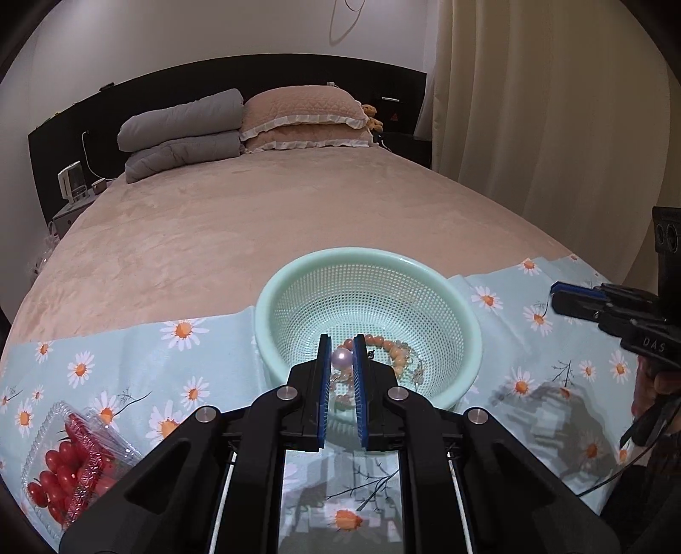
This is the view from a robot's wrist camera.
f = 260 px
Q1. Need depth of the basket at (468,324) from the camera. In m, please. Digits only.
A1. 0.229

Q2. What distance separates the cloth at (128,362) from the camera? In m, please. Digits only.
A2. 0.226

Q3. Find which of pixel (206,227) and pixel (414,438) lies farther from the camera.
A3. pixel (206,227)

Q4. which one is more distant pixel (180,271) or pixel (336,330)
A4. pixel (180,271)

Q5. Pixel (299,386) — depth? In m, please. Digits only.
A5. 0.088

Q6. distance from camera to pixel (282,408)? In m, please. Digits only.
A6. 0.073

